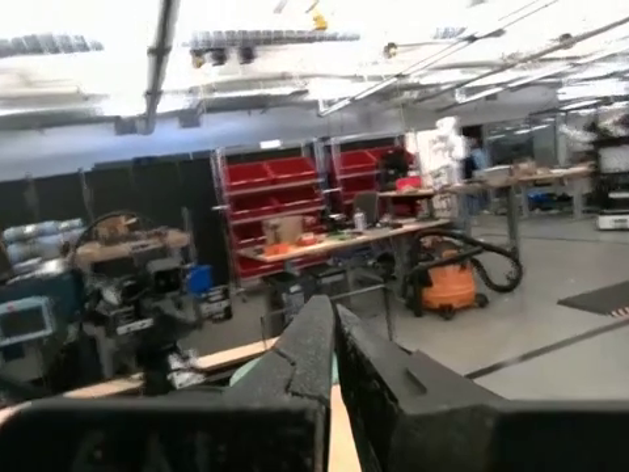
How far back from the lens is the spot at pixel 38,140 in feet? Leave out the unit. Answer: 12.6
Which sits in front relative to the camera, the spot at pixel 24,371 or the spot at pixel 502,319? Answer: spot at pixel 24,371
What distance is there between the spot at pixel 240,186 and the spot at pixel 598,64 in feet? Leave out the unit. Answer: 13.7
